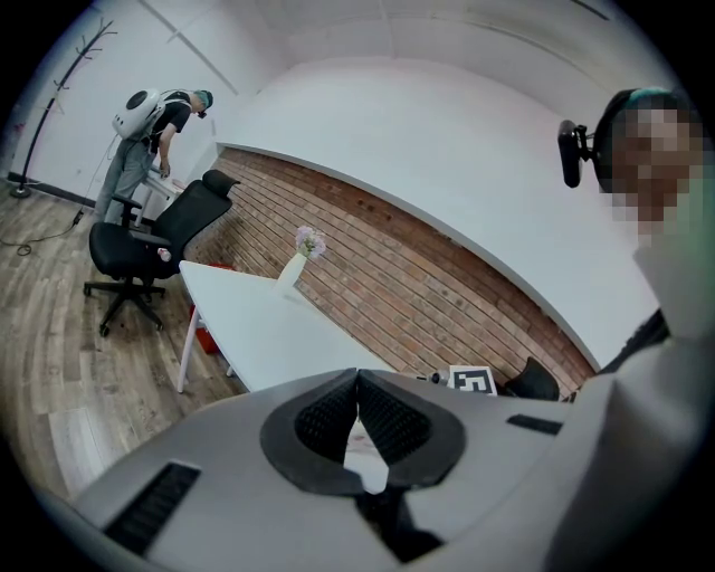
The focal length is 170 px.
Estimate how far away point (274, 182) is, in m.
1.114
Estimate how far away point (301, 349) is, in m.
0.488
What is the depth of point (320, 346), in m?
0.574
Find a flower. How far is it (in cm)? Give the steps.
Location: (308, 239)
Endpoints: (311, 228), (311, 258)
Apparent span = 258 − 228 = 30 px
Actual span ≈ 12.5 cm
Depth = focal length × actual span / apparent span = 170 × 12.5 / 30 = 70.8 cm
